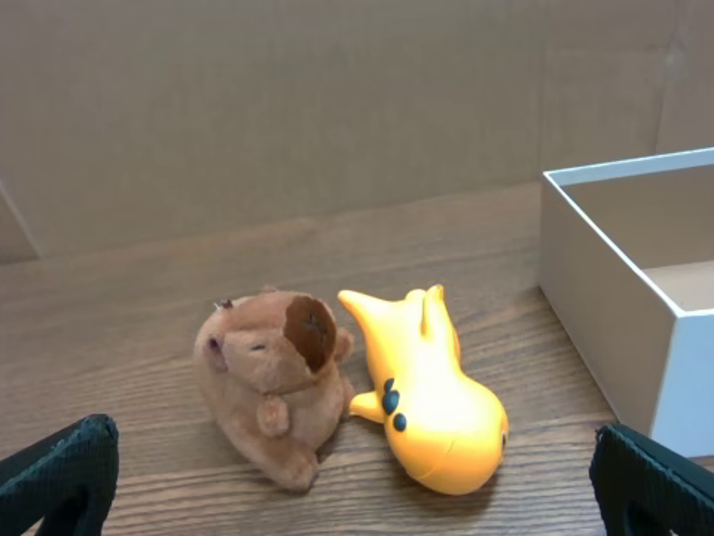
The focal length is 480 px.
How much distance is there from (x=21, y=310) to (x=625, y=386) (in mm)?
581

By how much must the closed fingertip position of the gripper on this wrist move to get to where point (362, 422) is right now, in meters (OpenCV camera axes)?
(0.004, 0.066, 0.219)

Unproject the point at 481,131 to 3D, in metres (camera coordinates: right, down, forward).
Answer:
(0.147, -0.161, 0.571)

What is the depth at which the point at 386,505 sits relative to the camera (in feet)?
0.858

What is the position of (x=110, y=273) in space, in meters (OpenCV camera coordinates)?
(-0.292, 0.006, 0.573)

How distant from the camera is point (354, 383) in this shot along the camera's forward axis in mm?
348

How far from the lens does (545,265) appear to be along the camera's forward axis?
393 mm

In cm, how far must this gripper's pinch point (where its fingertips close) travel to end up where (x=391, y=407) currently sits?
15.8

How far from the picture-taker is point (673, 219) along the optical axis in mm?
372

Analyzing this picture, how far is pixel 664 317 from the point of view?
21.5 centimetres

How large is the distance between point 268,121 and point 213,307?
22.7 cm

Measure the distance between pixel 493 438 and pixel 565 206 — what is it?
0.543 feet

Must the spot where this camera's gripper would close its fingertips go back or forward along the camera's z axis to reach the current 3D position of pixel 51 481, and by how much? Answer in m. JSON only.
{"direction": "back", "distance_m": 0.021}

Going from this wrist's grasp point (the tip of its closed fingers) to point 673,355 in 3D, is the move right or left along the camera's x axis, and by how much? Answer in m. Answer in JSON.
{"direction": "right", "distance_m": 0.143}

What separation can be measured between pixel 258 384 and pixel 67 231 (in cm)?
50.6

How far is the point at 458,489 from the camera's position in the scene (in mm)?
237

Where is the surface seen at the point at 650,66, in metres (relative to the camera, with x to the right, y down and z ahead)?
(0.333, -0.229, 0.540)

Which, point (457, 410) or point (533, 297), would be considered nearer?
point (457, 410)

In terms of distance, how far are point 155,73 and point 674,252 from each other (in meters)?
0.537

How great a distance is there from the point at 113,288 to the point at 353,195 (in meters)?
0.297

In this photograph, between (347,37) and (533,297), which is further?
(347,37)

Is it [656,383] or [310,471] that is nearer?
[656,383]

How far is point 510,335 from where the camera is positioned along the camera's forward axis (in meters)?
0.364

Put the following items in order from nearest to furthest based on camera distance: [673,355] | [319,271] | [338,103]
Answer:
1. [673,355]
2. [319,271]
3. [338,103]

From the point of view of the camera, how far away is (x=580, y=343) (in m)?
0.330

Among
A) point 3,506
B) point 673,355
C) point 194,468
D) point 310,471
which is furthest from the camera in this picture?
point 194,468

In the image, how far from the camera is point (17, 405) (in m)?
0.387
